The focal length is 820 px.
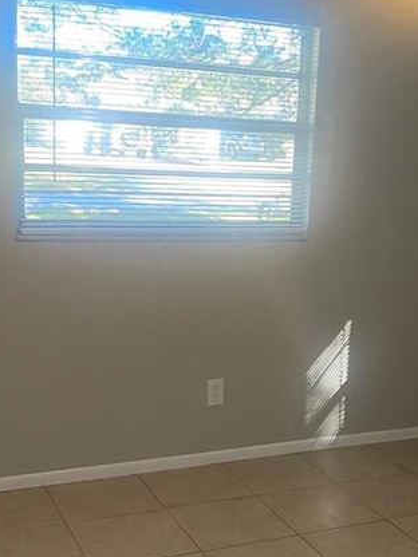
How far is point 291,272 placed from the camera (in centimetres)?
355

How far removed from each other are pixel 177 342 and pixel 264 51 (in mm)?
1236

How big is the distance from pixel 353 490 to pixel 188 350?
2.95 feet

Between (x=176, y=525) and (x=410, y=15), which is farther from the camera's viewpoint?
(x=410, y=15)

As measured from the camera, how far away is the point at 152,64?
3207mm

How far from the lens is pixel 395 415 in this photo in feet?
12.7

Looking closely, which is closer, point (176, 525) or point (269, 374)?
point (176, 525)

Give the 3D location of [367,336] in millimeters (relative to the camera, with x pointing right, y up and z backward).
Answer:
(734, -270, -3734)

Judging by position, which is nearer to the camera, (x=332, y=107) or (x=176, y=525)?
(x=176, y=525)

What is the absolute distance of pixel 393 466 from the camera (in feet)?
11.7

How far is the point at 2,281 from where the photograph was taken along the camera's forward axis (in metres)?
3.13

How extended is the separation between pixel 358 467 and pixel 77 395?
126 cm

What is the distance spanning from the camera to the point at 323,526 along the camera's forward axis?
296cm

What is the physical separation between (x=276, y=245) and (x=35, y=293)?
3.35ft

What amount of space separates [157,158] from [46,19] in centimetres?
63

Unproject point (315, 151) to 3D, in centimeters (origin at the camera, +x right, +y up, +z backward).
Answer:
(46, 54, -351)

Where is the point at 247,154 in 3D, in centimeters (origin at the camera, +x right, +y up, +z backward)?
(16, 51, -341)

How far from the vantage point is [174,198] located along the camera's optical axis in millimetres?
3318

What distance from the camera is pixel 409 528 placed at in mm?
2960

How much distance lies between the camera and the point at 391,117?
3.61 meters

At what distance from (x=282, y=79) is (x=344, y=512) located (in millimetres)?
1766
